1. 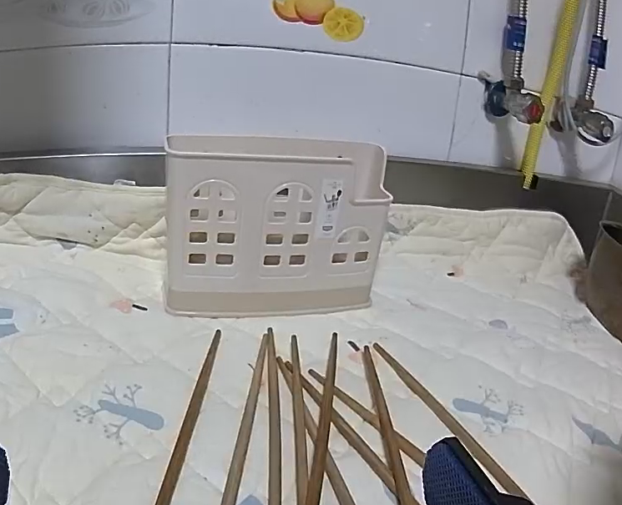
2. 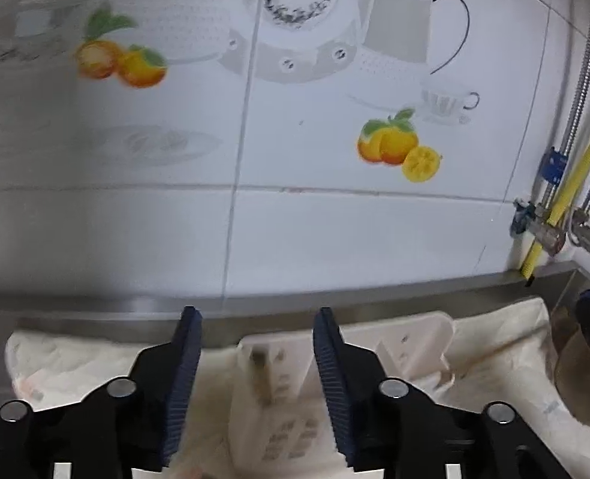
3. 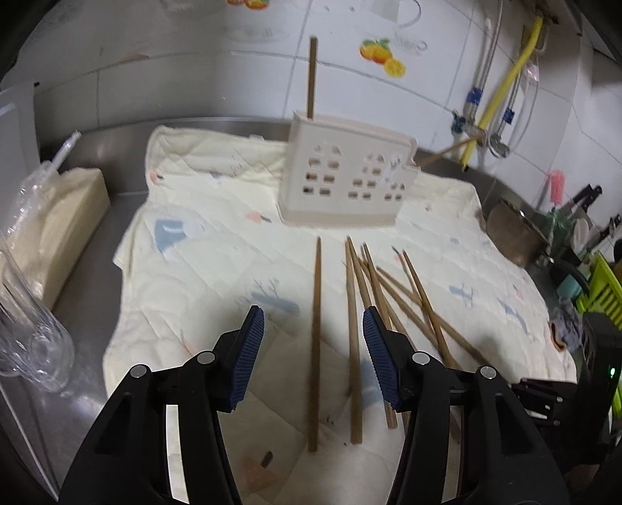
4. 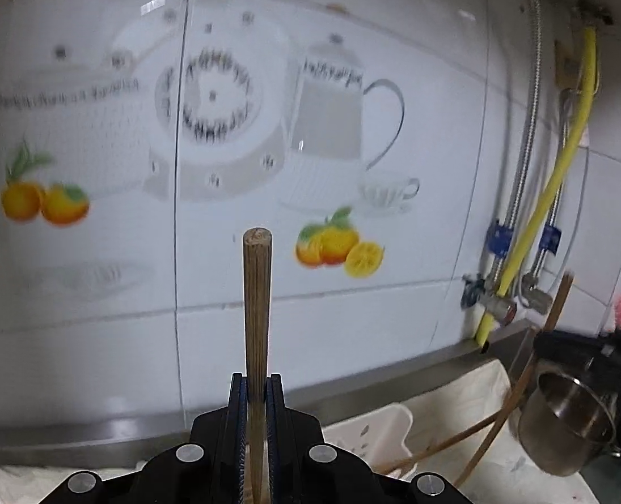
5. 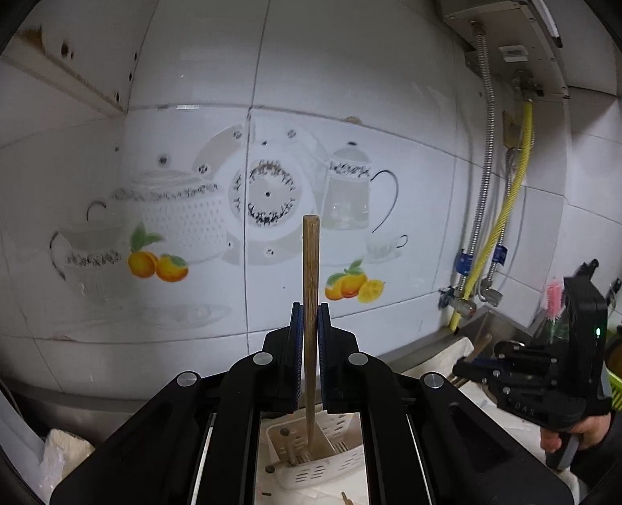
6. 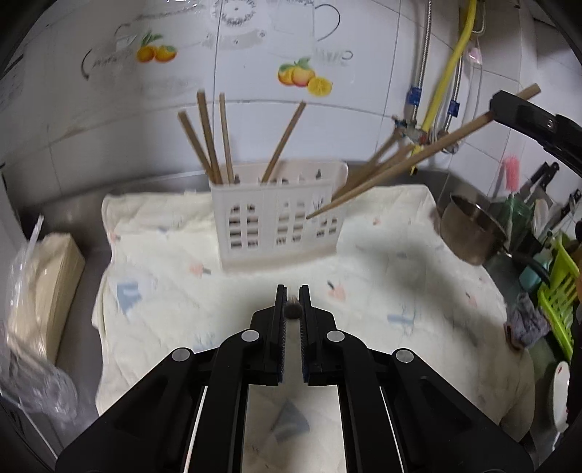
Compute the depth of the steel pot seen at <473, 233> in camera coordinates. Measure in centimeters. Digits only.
35.0
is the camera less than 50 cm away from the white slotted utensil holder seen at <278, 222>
Yep
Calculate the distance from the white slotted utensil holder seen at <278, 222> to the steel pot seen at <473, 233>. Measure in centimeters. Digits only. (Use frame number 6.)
39.3
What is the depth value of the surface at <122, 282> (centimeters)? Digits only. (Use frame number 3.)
19.5
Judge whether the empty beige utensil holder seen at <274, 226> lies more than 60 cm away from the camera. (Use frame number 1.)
Nope
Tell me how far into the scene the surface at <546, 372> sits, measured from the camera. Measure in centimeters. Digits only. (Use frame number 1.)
42.1
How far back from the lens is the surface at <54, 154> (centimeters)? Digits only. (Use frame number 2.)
22.6
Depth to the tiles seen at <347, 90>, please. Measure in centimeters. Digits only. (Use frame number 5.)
23.2
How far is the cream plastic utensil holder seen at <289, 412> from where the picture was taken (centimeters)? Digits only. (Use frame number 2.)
22.1
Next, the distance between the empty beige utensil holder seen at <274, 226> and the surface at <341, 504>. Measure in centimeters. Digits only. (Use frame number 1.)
22.3
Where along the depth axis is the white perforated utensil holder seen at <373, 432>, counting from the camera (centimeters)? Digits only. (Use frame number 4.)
29.7
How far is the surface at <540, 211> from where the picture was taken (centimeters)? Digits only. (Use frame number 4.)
40.4
